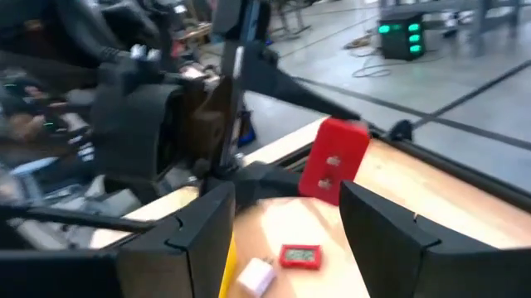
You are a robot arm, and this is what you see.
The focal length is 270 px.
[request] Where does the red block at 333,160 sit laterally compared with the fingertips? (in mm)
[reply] right 27 millimeters
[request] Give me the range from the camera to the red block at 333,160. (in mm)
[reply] 149 millimeters
